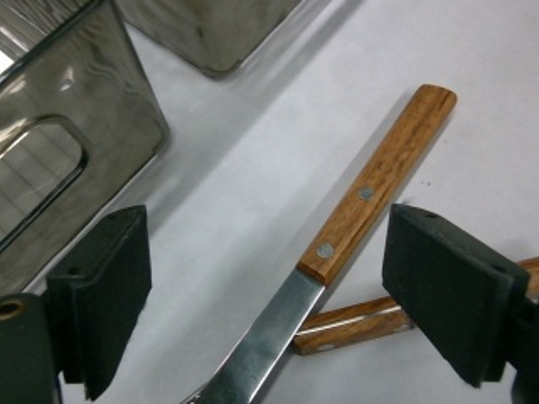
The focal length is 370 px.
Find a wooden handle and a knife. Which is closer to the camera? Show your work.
Wooden handle: pixel (411, 133), depth ~ 14.4 cm
Knife: pixel (233, 386), depth ~ 11.7 cm
Depths: 11.7 < 14.4
Closer to the camera: knife
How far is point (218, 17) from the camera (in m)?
0.140
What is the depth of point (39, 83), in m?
0.093
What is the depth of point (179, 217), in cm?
15.2
